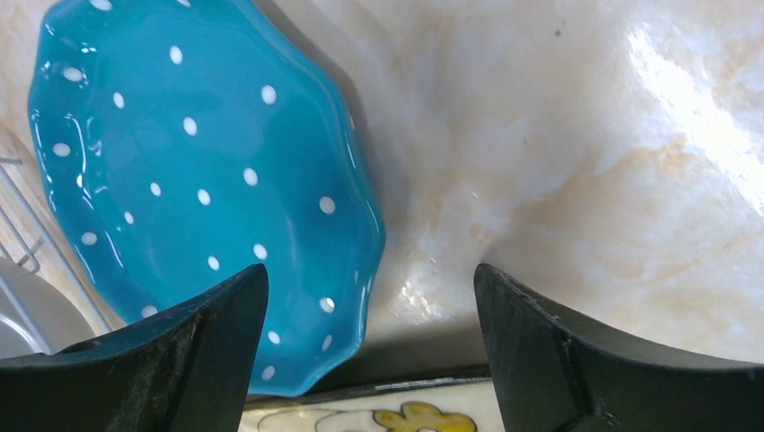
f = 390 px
1. The plate @ column 203, row 166, relative to the gripper: left side or right side?
left
2. After going 0.12 m forward, am I still short of the plate @ column 203, row 166?
no
